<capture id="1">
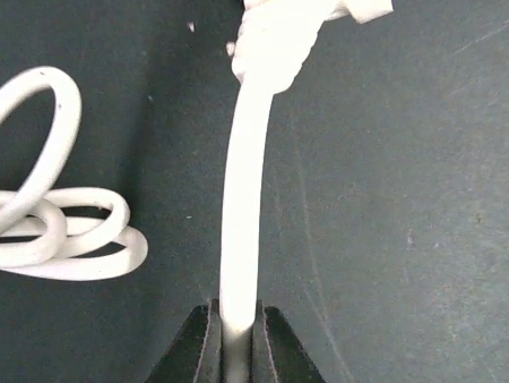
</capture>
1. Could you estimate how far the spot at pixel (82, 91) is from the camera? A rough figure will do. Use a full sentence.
The camera is separated from the spot at pixel (82, 91) by 17 centimetres.
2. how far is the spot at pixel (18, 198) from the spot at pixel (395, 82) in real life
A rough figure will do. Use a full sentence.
distance from the spot at pixel (395, 82) to the spot at pixel (18, 198) is roughly 14 centimetres
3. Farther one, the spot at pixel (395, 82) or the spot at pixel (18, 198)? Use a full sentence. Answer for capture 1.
Depth comparison of the spot at pixel (395, 82) and the spot at pixel (18, 198): the farther is the spot at pixel (395, 82).
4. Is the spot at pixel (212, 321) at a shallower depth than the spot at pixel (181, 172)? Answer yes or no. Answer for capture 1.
yes
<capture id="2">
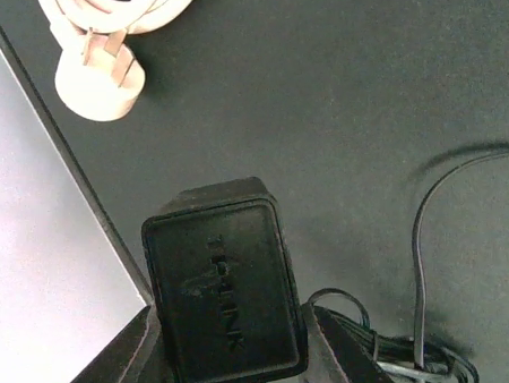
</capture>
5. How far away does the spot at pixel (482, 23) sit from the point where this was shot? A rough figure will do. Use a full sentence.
From the viewpoint of this photo, the spot at pixel (482, 23) is 14 centimetres away.
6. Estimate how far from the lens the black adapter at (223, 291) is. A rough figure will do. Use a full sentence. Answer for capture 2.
Measured from the camera, the black adapter at (223, 291) is 8 centimetres away.
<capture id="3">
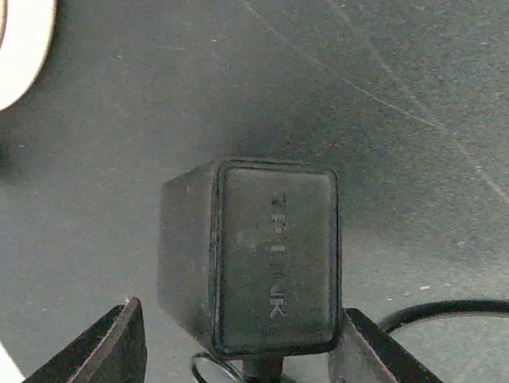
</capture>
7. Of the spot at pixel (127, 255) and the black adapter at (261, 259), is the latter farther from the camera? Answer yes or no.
no
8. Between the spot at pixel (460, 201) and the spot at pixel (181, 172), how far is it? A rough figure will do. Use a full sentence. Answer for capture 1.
The direct distance between the spot at pixel (181, 172) and the spot at pixel (460, 201) works out to 10 centimetres.
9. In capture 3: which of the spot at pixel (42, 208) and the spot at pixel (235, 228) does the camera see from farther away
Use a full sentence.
For the spot at pixel (42, 208) versus the spot at pixel (235, 228), the deeper object is the spot at pixel (42, 208).
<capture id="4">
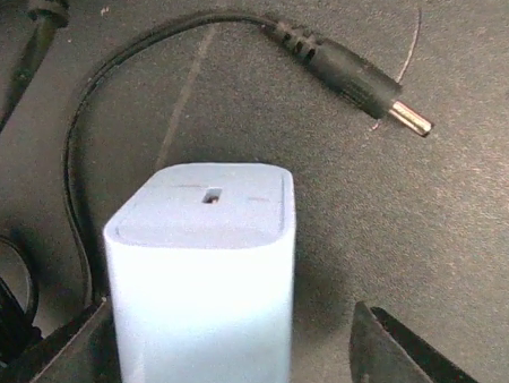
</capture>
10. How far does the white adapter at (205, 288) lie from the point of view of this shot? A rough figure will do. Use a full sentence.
From where the picture was taken, the white adapter at (205, 288) is about 6 centimetres away.
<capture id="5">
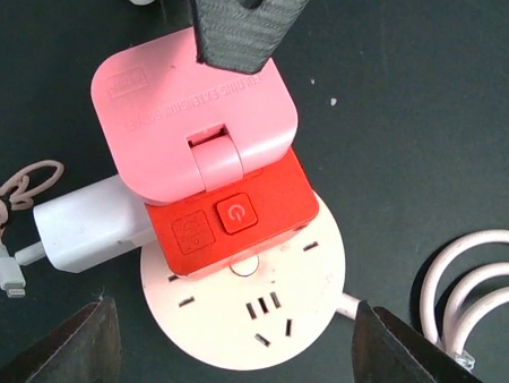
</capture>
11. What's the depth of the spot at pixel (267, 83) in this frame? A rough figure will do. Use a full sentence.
The photo places the spot at pixel (267, 83) at a depth of 16 centimetres.
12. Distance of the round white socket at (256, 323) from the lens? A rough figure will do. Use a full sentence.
The distance between the lens and the round white socket at (256, 323) is 21 centimetres.
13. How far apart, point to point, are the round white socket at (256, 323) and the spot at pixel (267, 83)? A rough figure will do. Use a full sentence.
The round white socket at (256, 323) and the spot at pixel (267, 83) are 12 centimetres apart.
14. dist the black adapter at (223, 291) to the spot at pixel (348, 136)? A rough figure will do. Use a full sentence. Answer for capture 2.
The direct distance between the black adapter at (223, 291) and the spot at pixel (348, 136) works out to 11 centimetres.
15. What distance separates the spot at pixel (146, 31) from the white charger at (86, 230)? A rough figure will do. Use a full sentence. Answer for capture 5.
The spot at pixel (146, 31) and the white charger at (86, 230) are 15 centimetres apart.
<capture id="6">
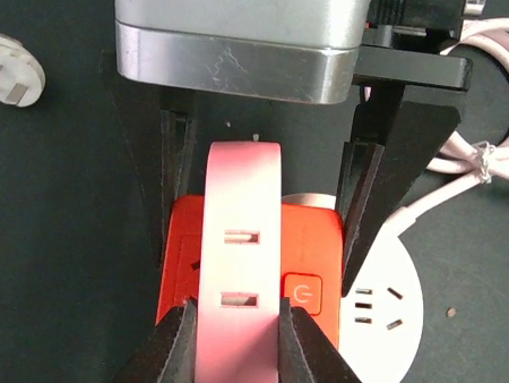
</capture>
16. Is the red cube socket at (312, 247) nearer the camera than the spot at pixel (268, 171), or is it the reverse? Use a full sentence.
Of the spot at pixel (268, 171) and the red cube socket at (312, 247), the one nearer the lens is the spot at pixel (268, 171).
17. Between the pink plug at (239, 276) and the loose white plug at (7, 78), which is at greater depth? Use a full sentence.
Of the two, the pink plug at (239, 276) and the loose white plug at (7, 78), the farther is the loose white plug.
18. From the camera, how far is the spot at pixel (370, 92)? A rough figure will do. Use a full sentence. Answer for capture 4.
Relative to the camera, the spot at pixel (370, 92) sits at a depth of 8 centimetres.
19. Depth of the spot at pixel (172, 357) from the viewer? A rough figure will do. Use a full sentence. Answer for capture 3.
The z-distance from the camera to the spot at pixel (172, 357) is 17 centimetres.
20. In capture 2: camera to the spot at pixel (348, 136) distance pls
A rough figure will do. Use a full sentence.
The distance from the camera to the spot at pixel (348, 136) comes out to 17 centimetres.
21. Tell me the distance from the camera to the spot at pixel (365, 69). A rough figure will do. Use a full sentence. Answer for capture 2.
The camera is separated from the spot at pixel (365, 69) by 16 centimetres.
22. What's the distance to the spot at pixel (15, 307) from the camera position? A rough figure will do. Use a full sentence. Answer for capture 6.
The spot at pixel (15, 307) is at a depth of 22 centimetres.
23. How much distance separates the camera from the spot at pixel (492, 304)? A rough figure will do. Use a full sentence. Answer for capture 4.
The distance from the camera to the spot at pixel (492, 304) comes out to 10 centimetres.
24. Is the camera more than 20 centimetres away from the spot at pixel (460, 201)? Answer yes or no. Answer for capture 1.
no
